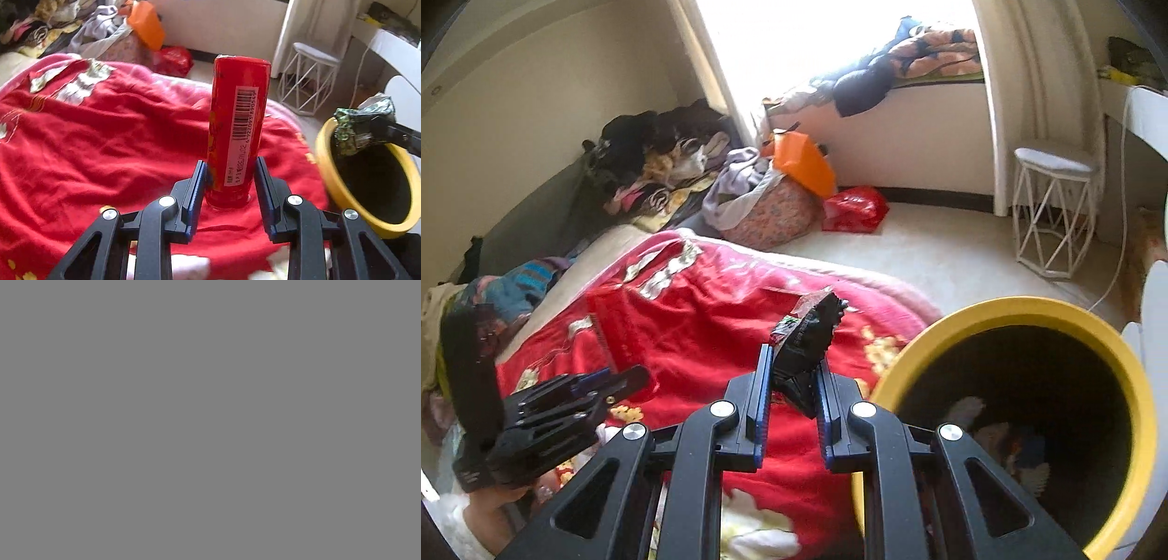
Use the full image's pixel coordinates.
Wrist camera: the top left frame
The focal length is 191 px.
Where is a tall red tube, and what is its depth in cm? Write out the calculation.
Pixel: (236, 125)
Endpoints: (208, 130), (260, 135)
Apparent size = sqrt((260 - 208)**2 + (135 - 130)**2) = 52 px
Physical size ~ 2.7 cm
Depth = focal length * physical size / apparent size = 191 * 2.7 / 52 = 9.9 cm
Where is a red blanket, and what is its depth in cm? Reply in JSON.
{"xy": [89, 140], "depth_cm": 21.7}
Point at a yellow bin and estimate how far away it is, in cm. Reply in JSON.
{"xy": [323, 158], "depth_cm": 24.7}
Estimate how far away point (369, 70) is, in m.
1.163
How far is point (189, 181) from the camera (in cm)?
9.9
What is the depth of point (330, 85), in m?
1.150
